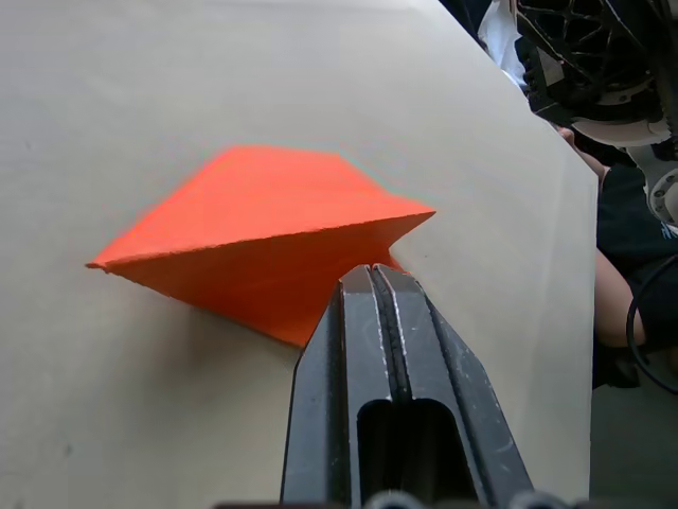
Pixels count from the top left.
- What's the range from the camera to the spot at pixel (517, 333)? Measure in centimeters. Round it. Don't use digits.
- Twenty-five centimetres
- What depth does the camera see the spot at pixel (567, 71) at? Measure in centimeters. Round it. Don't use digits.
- Fourteen centimetres
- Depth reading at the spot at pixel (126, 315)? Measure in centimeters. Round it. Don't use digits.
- Twelve centimetres
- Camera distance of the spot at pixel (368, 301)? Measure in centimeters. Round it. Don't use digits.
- Seven centimetres
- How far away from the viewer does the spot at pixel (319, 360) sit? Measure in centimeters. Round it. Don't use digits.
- Seven centimetres
